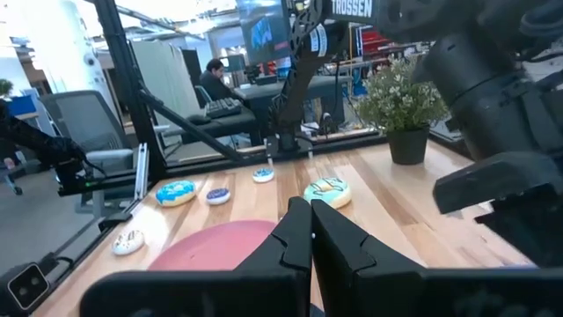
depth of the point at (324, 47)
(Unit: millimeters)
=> 475 millimeters
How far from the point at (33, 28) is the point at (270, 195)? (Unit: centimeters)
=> 358.6 centimeters
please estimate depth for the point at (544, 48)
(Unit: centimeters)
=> 17.6 centimeters
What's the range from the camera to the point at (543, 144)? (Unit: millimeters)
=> 186 millimeters
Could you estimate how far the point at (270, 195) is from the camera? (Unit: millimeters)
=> 576 millimeters
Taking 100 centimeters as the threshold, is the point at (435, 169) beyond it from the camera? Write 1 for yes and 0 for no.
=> 0
